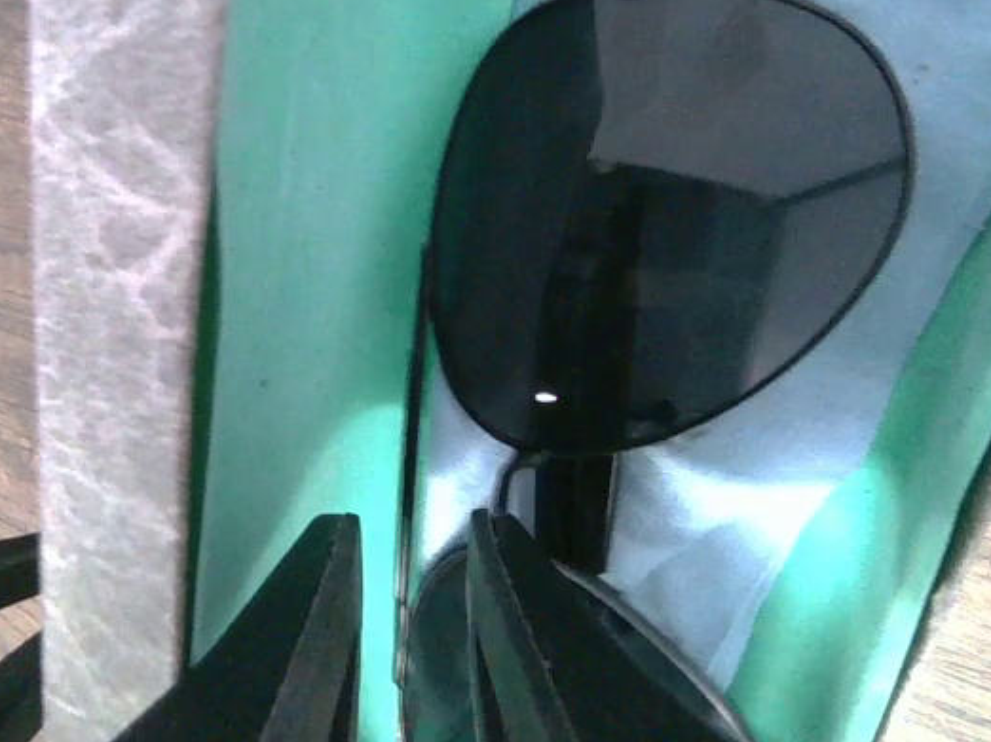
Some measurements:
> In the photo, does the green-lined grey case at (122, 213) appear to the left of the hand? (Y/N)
Y
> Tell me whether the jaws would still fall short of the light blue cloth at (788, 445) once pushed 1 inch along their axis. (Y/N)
N
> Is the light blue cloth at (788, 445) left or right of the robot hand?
Measured against the claw, the light blue cloth at (788, 445) lies right.
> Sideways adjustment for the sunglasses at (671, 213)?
Lining my fingers up with the sunglasses at (671, 213) takes a sideways move of 3.3 centimeters right.
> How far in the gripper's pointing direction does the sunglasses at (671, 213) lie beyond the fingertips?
The remaining forward travel before the fingers are even with the sunglasses at (671, 213) is 2.0 centimeters.
